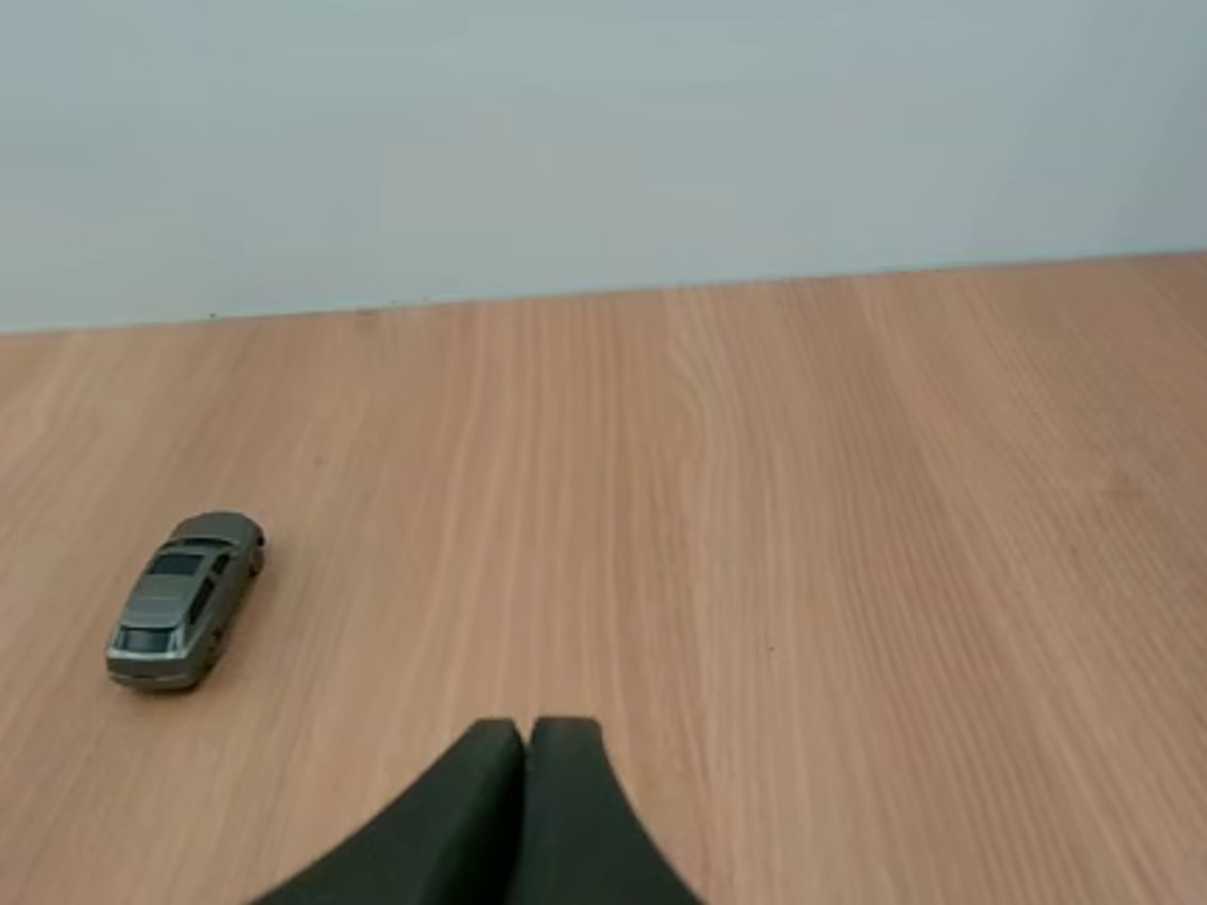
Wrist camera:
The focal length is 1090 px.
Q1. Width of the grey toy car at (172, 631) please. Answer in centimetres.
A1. About 2.8 centimetres across.

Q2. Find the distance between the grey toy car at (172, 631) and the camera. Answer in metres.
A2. That's 0.293 metres.

